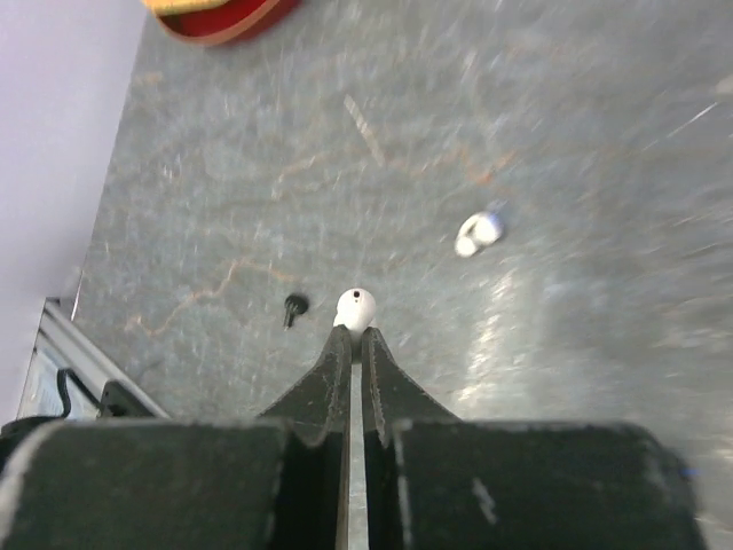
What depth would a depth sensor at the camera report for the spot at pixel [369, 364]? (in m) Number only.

0.110

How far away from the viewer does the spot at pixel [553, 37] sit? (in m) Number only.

0.268

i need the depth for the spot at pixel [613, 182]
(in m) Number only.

0.245

